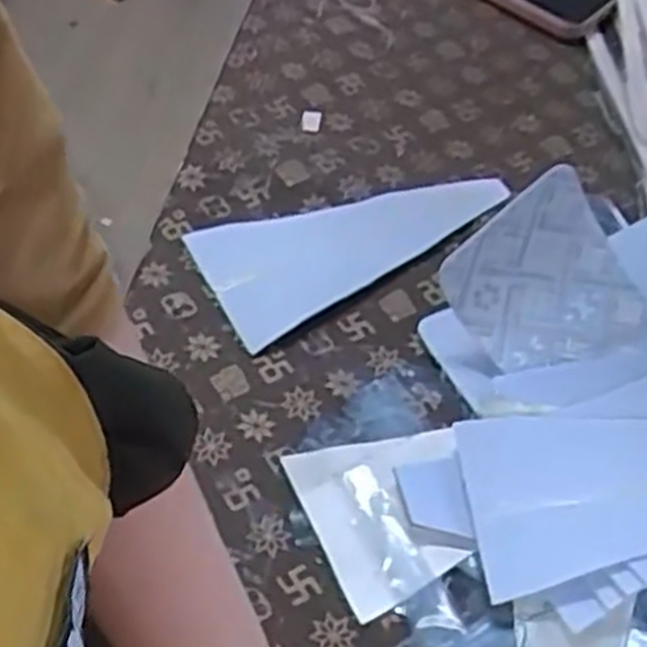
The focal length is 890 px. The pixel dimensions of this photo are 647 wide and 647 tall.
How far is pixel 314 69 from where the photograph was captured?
747 millimetres

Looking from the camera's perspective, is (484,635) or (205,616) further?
(484,635)

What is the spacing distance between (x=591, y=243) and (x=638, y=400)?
11.6 cm

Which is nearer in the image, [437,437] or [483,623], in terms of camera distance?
[483,623]

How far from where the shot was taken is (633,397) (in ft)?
1.717

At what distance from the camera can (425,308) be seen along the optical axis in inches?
24.35

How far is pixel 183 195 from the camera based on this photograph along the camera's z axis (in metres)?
0.651

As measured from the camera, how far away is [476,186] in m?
0.671

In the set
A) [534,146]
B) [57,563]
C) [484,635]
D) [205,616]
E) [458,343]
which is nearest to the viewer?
[57,563]

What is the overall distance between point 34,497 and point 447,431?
374 mm

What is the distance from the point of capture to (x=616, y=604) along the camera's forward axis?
0.471 meters

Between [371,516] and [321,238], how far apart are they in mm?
210

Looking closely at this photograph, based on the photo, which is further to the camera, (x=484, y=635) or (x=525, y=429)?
(x=525, y=429)

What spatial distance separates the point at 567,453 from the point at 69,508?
356 mm

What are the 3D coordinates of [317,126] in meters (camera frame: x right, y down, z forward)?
(-0.006, -0.147, 0.704)

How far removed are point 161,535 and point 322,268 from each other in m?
0.287

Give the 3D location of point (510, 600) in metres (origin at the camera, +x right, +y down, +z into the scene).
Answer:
(0.100, 0.149, 0.476)

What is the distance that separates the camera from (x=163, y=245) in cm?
62.1

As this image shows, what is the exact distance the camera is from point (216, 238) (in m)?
0.627

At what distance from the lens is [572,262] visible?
23.10 inches

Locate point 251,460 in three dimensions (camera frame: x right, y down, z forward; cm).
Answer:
(-4.3, 8.3, 52.9)

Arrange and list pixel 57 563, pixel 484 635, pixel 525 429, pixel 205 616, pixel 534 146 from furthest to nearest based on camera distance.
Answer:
pixel 534 146
pixel 525 429
pixel 484 635
pixel 205 616
pixel 57 563

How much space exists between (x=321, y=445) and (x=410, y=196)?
0.212 m
